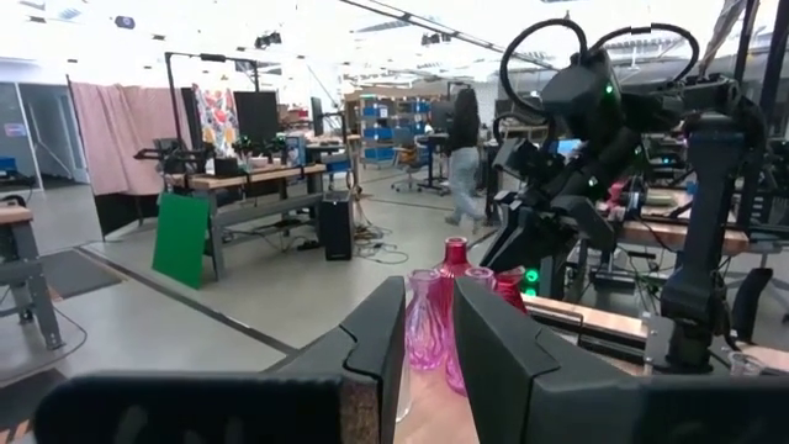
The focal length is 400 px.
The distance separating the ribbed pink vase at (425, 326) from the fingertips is 344 mm.
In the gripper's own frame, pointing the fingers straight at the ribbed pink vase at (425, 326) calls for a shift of 20 mm right and 199 mm down.
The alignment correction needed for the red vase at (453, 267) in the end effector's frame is 59 mm right and 167 mm down.
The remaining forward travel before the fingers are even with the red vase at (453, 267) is 362 mm.
